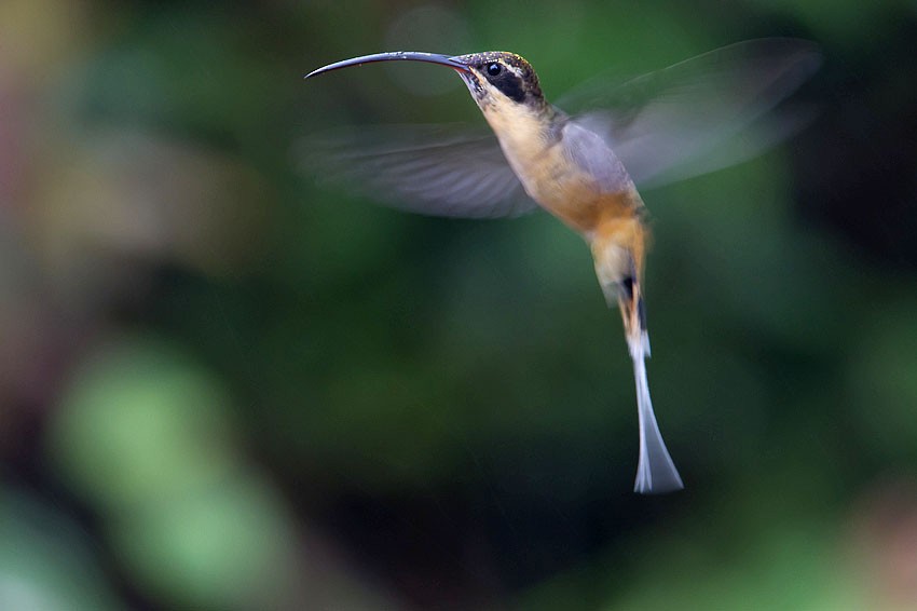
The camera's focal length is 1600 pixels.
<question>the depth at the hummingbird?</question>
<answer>About 35.5 centimetres</answer>
